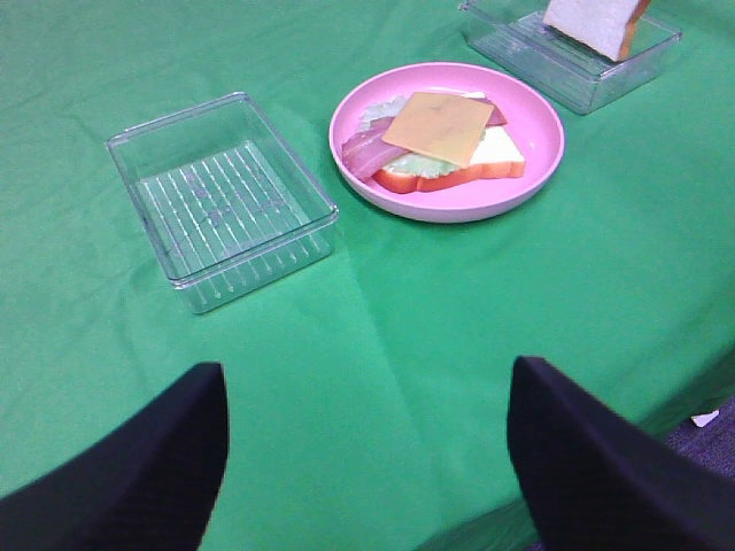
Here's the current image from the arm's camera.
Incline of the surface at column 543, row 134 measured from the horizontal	42°
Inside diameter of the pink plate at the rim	18.7 centimeters
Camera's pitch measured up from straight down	38°
